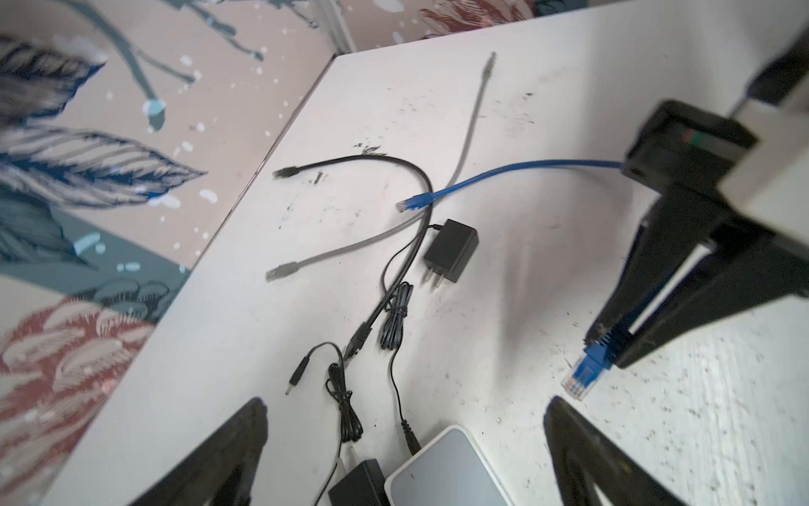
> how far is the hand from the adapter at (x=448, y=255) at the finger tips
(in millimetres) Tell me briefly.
Something like 189 mm.
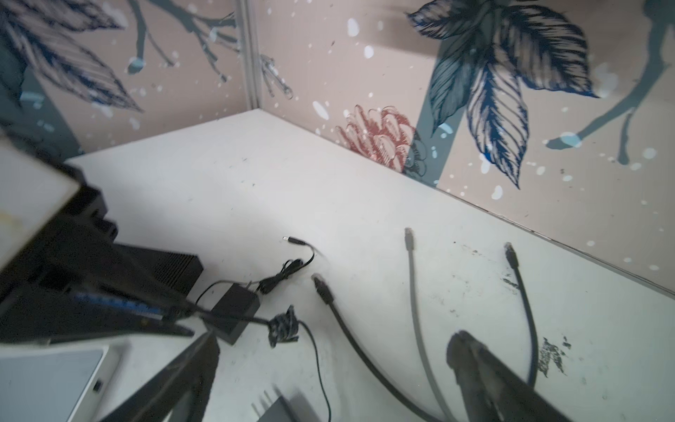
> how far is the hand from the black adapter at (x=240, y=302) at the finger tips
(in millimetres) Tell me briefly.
Something like 206 mm.
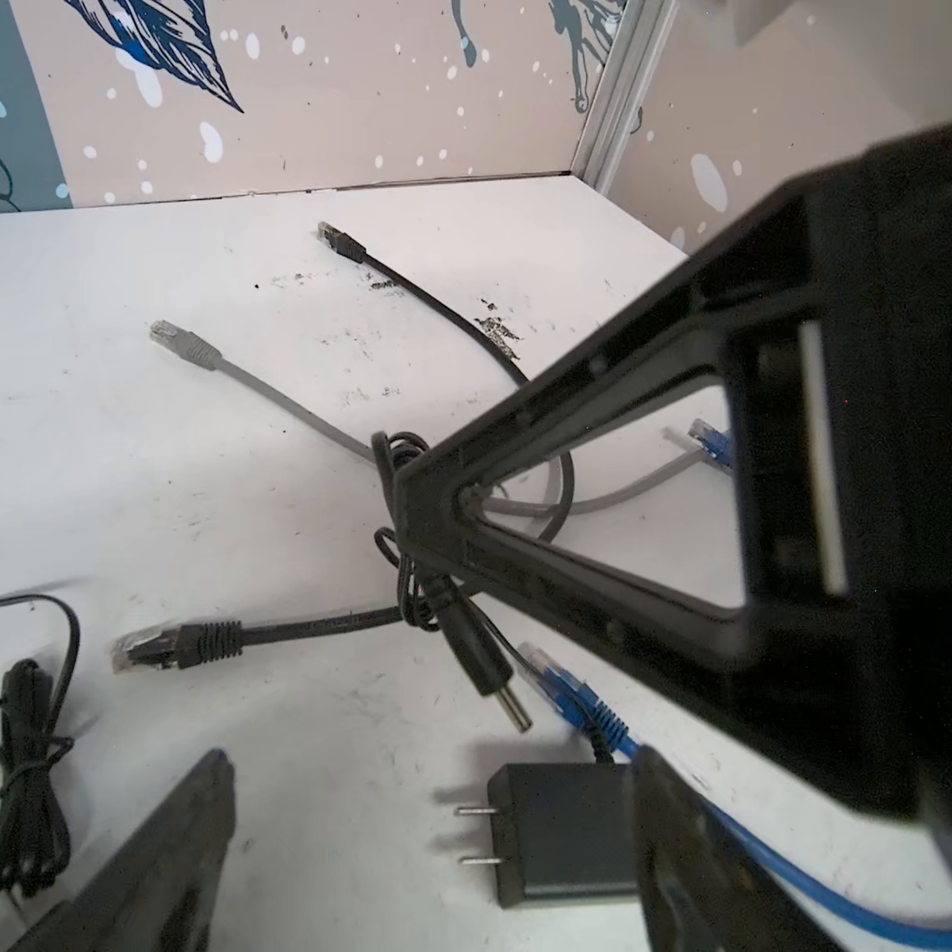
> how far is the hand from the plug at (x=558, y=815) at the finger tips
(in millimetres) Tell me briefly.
Something like 105 mm.
